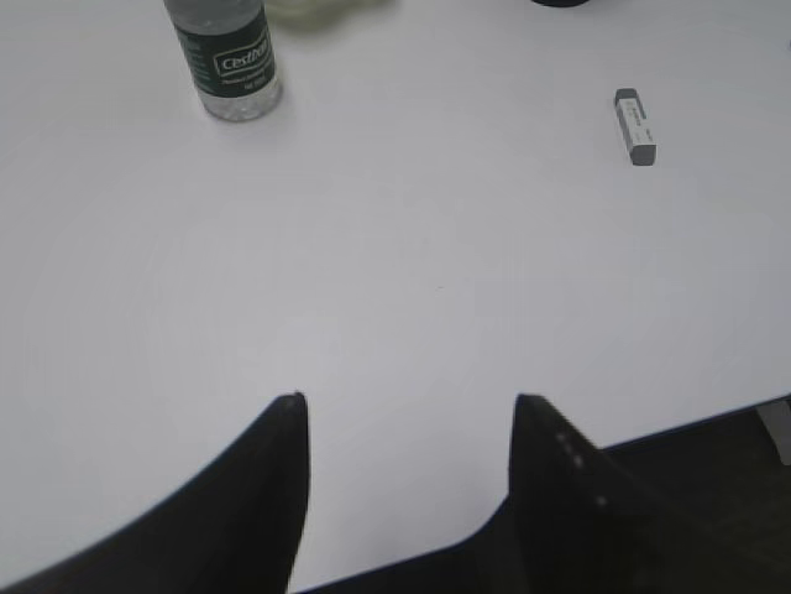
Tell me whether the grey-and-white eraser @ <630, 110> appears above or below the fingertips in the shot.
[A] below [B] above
[B] above
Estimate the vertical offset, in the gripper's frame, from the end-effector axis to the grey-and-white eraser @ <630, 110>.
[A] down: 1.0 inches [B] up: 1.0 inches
[B] up: 1.0 inches
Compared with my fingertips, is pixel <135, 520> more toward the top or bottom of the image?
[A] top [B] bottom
[B] bottom
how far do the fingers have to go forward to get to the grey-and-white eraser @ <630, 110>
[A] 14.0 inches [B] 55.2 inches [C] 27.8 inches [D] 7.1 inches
[A] 14.0 inches
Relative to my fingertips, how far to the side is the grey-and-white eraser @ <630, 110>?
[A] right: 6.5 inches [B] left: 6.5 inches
[A] right: 6.5 inches
